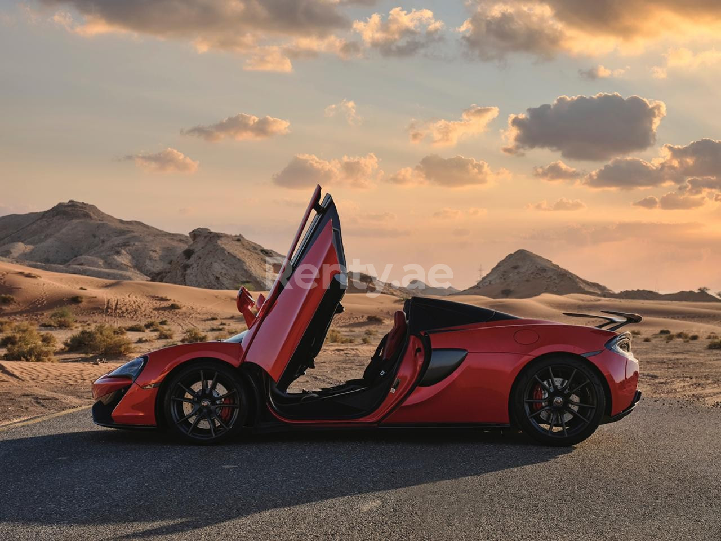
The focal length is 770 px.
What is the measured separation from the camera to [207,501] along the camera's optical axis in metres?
5.07

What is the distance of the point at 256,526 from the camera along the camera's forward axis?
14.9 ft

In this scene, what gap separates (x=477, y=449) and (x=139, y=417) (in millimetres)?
3033

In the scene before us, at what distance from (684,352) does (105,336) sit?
17933 millimetres

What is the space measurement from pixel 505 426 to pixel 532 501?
177 cm

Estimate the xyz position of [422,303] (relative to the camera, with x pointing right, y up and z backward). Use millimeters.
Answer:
(569, -301, -7008)

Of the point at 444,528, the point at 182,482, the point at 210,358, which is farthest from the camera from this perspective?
the point at 210,358

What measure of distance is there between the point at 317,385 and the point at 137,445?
18.9ft

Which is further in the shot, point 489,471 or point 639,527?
point 489,471

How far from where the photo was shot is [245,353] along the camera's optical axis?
6.72 m

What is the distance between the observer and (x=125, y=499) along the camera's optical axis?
16.9 feet

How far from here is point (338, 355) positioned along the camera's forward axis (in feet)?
66.6

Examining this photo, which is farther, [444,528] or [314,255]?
[314,255]

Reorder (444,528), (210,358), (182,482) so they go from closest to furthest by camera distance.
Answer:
(444,528), (182,482), (210,358)

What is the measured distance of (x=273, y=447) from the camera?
6.86 m

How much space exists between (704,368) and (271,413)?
553 inches

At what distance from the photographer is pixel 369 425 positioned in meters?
6.81

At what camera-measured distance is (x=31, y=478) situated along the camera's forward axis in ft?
19.2

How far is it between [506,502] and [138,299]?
155 ft

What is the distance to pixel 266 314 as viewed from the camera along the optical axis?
21.6 ft

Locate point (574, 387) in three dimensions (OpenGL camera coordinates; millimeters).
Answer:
(1924, -1049, -6879)

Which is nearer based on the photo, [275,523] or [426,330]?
[275,523]

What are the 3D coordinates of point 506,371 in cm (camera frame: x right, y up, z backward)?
(129, -90, -679)
